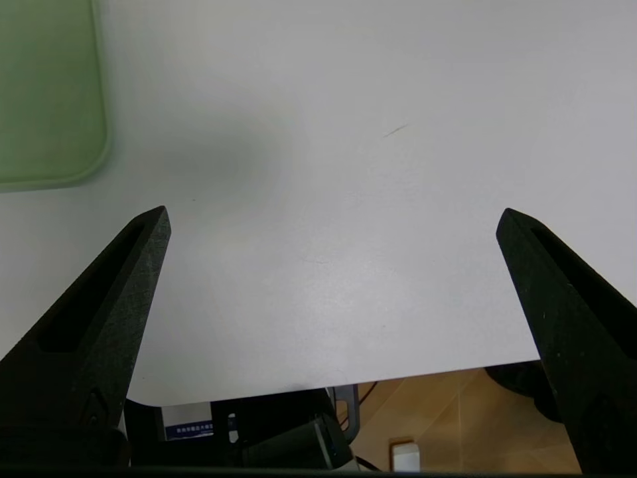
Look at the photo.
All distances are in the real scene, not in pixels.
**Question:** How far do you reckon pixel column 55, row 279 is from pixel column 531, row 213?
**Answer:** 35.8 cm.

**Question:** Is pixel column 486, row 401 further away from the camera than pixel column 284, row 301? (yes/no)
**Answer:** Yes.

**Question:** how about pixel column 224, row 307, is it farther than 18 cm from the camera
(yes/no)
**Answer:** Yes.

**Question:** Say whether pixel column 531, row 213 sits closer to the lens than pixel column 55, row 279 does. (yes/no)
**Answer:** No.

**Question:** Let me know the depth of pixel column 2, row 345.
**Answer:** 28.7 cm.

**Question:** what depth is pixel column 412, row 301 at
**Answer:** 33.7 cm.

